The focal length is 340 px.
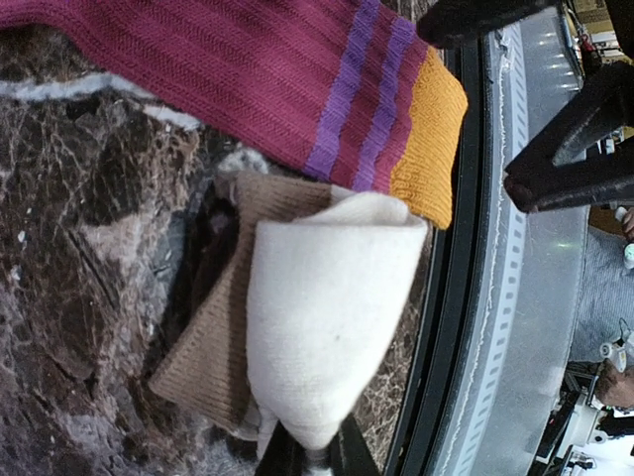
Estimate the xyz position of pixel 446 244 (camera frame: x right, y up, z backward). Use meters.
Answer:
(0.067, -0.002, -0.157)

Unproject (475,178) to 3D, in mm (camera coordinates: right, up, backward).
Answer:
(93, 34, -172)

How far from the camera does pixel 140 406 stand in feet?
0.25

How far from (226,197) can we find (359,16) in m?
0.09

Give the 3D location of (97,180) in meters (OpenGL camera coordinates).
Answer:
(-0.049, 0.014, -0.069)

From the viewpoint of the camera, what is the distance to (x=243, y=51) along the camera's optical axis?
0.273 feet

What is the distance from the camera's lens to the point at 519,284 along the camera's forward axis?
0.722 ft

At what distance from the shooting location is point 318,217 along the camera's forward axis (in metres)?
0.07

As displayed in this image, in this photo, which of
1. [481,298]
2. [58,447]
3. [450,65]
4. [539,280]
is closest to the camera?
[58,447]

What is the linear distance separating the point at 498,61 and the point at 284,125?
0.643 feet

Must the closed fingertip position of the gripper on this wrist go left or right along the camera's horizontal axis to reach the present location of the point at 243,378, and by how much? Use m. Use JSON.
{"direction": "left", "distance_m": 0.019}

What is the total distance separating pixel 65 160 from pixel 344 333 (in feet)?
0.25

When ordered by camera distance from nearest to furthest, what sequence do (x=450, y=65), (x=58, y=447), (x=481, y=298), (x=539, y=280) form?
(x=58, y=447)
(x=450, y=65)
(x=481, y=298)
(x=539, y=280)

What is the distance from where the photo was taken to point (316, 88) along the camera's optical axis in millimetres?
98

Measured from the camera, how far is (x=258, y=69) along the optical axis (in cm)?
8.7

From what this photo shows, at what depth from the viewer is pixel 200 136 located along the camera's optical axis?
83 millimetres

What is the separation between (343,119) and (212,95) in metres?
0.04

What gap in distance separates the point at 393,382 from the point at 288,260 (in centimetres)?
10.1

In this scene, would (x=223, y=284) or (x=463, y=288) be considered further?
(x=463, y=288)

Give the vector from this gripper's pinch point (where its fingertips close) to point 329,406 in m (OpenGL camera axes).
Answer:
(0.003, 0.014, 0.020)

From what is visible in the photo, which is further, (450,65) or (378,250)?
(450,65)

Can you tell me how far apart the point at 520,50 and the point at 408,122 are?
8.66 inches

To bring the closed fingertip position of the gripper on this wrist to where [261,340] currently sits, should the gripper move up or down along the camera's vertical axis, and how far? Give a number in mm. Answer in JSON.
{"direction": "up", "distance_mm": 30}

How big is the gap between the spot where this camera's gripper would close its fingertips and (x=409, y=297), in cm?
7.0

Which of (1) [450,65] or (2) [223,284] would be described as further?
(1) [450,65]

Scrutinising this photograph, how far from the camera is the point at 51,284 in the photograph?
6.3 cm

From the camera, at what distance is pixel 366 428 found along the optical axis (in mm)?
131
